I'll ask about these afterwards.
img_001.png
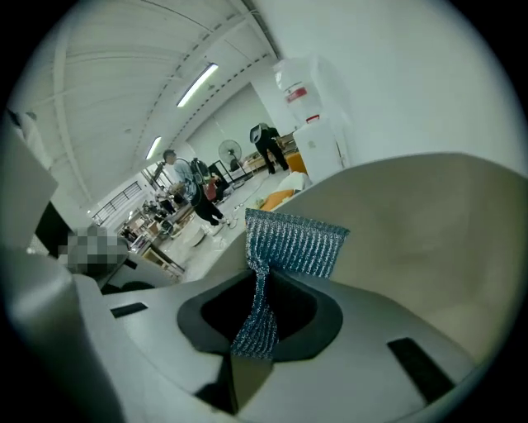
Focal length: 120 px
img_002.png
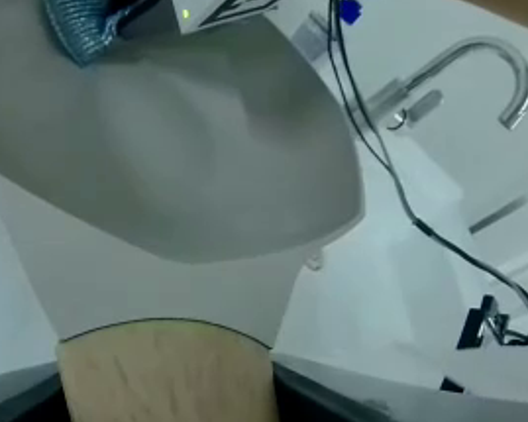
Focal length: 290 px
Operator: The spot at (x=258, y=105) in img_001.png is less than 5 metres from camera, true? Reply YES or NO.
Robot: YES
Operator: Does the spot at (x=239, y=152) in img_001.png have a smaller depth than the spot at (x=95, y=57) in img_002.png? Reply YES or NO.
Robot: NO
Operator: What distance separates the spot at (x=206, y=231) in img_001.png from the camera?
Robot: around 2.39 metres
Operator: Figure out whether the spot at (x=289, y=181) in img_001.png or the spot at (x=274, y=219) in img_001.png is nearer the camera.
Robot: the spot at (x=274, y=219) in img_001.png
